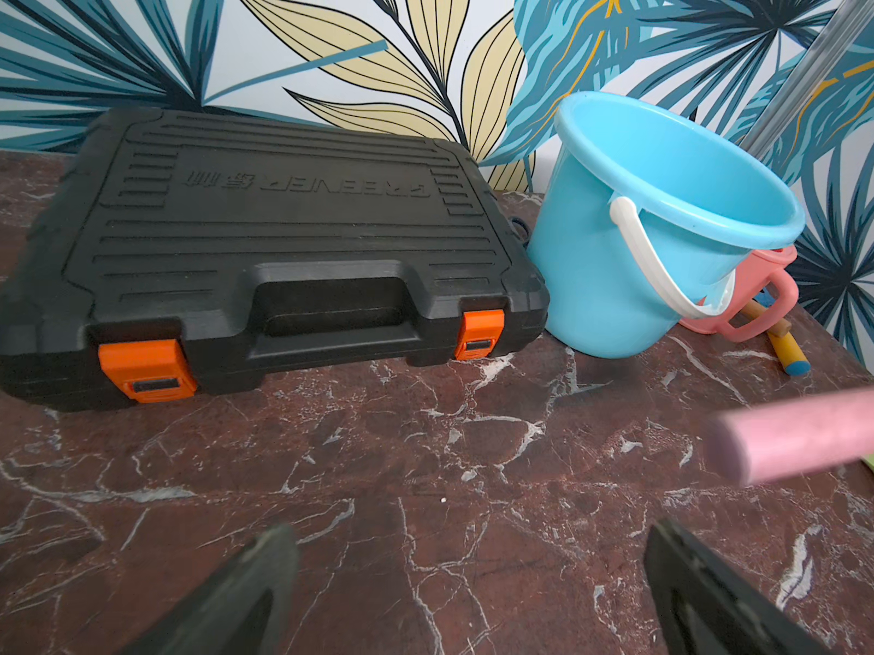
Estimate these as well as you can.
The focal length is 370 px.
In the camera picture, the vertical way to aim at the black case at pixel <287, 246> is up.
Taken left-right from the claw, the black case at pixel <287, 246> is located 5.4 inches left.
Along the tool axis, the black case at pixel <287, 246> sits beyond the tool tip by 8.3 inches.
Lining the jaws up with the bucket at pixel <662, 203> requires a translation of 5.0 inches right and 1.8 inches up.
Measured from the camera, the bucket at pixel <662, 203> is 9.5 inches away.
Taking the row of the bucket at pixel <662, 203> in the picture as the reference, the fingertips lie below it.
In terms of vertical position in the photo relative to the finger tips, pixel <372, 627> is further down.
